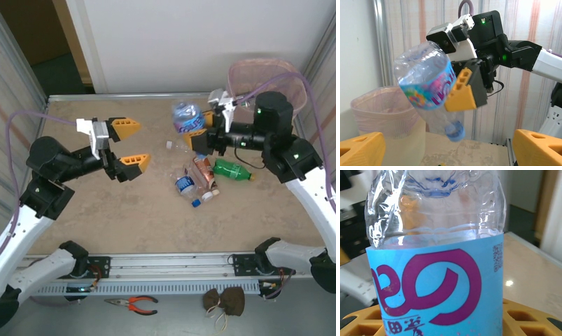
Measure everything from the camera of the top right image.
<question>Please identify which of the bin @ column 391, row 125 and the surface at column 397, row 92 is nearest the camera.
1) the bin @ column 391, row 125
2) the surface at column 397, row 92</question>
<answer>1</answer>
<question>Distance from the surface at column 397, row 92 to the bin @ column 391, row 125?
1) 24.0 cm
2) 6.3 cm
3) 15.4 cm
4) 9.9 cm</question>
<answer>1</answer>
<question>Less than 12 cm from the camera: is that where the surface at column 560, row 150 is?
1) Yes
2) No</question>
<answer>1</answer>
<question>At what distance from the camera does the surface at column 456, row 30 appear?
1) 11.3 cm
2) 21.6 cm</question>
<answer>2</answer>
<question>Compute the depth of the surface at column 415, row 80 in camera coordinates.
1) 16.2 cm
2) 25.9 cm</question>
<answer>1</answer>
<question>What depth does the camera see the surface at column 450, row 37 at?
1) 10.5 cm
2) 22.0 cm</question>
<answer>2</answer>
